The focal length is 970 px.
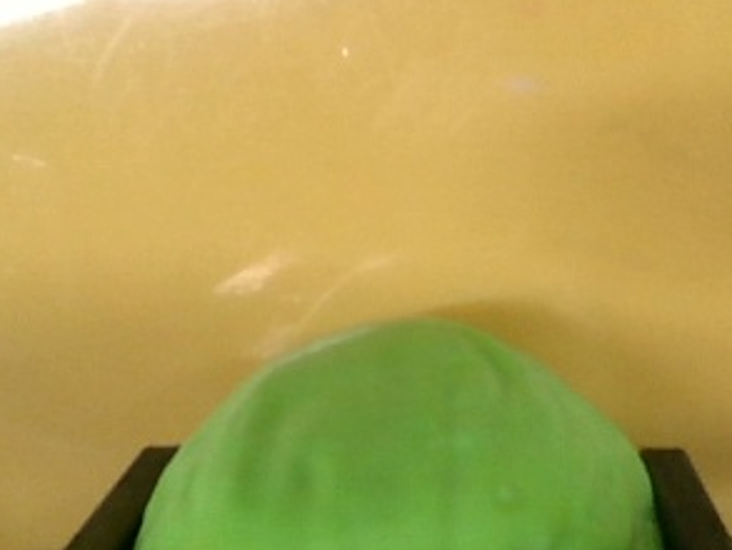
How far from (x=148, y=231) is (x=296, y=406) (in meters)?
0.05

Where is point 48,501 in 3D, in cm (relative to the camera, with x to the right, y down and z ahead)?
(-5.8, 4.1, 18.9)

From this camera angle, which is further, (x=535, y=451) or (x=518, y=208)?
(x=518, y=208)

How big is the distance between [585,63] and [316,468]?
0.08m

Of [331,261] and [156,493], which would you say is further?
[331,261]

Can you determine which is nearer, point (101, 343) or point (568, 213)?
point (568, 213)

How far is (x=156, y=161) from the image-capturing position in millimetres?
171

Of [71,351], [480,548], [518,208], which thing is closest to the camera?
[480,548]

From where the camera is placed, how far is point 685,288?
0.16 m

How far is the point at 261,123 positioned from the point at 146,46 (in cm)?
2.4

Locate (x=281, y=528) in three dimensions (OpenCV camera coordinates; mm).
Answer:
(-10, 30, 123)

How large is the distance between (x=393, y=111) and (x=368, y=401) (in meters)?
0.05

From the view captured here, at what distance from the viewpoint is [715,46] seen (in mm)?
149

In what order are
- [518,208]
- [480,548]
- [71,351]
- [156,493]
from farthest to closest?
1. [71,351]
2. [518,208]
3. [156,493]
4. [480,548]

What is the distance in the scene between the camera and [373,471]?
127 mm

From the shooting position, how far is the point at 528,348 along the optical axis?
0.17m

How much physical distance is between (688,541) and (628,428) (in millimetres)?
42

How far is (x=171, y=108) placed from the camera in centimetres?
16.9

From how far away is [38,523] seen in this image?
19.0 centimetres

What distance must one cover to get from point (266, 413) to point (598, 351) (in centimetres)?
5.9

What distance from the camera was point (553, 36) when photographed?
0.15 m

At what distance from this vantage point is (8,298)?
18.2 cm

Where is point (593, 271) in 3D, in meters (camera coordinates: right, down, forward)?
(0.038, -0.001, 0.161)
